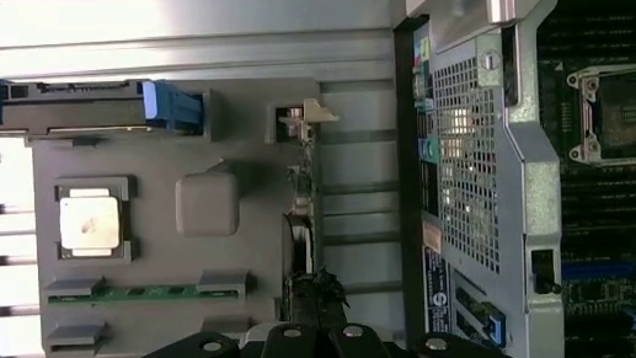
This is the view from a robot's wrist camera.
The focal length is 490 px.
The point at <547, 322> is 17 centimeters above the work surface.
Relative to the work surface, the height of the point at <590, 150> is 2 centimeters.
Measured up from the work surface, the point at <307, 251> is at 8 centimeters.
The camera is 37 centimeters above the work surface.
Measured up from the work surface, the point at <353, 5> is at 0 centimeters.
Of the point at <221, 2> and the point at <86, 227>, the point at <86, 227> is higher.
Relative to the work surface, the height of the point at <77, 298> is 3 centimeters.
